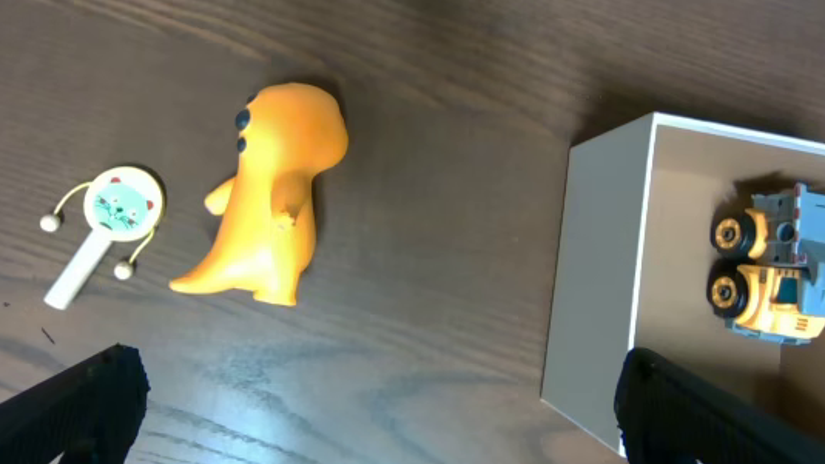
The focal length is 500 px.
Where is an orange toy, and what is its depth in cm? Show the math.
Location: (293, 142)
Endpoints: (234, 287), (309, 85)
Apparent span = √((309 − 234)² + (287 − 85)²) = 215 px
Actual span ≈ 13.0 cm
Depth = focal length × actual span / apparent span = 500 × 13.0 / 215 = 30.2 cm
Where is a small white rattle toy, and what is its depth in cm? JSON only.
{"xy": [125, 196], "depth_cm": 33.6}
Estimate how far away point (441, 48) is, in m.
0.376
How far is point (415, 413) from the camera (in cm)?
34.6
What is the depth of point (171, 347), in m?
0.336
